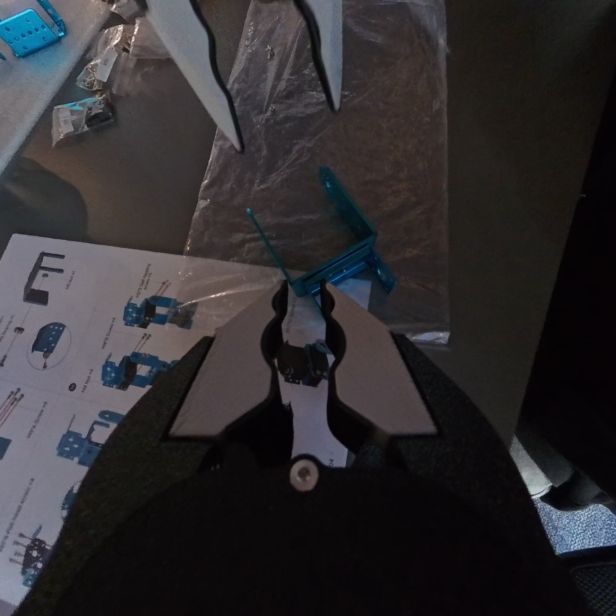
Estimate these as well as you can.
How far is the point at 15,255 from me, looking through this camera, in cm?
The depth is 20.5 cm.
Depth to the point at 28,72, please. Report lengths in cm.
Somewhere near 25.6 cm.
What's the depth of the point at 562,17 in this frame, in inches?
I'd estimate 7.6 in.
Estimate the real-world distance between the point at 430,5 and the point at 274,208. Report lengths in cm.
They're about 22.2 cm apart.
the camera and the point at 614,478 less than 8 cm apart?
no
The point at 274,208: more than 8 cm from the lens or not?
yes
